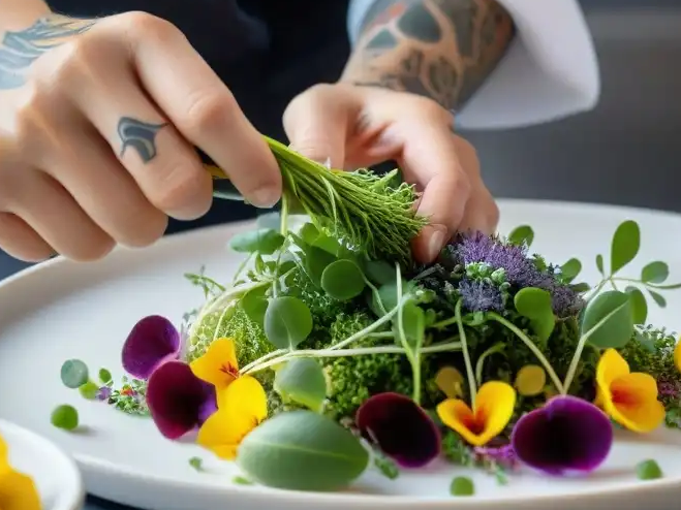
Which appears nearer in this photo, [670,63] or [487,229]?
[487,229]

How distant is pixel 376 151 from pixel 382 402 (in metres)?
0.35

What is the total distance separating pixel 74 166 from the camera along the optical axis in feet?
2.52

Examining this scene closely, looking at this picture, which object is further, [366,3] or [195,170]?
[366,3]

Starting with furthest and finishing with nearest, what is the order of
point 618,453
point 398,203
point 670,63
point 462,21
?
1. point 670,63
2. point 462,21
3. point 398,203
4. point 618,453

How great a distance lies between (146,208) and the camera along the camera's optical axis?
2.56 feet

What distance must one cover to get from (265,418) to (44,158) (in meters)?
0.20

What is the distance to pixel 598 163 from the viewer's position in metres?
2.47

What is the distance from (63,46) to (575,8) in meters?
0.65

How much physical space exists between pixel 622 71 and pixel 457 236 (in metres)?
1.58

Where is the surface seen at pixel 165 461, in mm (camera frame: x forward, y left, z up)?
(703, 91, -108)

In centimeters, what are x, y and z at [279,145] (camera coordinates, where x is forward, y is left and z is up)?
(80, 4, 7)

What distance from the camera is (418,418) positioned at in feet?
2.28

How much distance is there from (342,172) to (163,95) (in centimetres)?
15

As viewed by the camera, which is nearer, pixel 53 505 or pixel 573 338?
pixel 53 505

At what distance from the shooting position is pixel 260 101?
1425mm

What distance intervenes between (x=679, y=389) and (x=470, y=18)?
554mm

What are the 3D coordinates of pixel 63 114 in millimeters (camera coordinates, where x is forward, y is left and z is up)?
(758, 154, 79)

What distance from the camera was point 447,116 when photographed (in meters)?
1.02

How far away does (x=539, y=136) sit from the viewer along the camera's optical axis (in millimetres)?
2484

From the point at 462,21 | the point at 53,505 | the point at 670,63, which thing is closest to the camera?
the point at 53,505

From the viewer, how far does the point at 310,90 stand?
3.37ft

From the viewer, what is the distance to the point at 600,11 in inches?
90.6
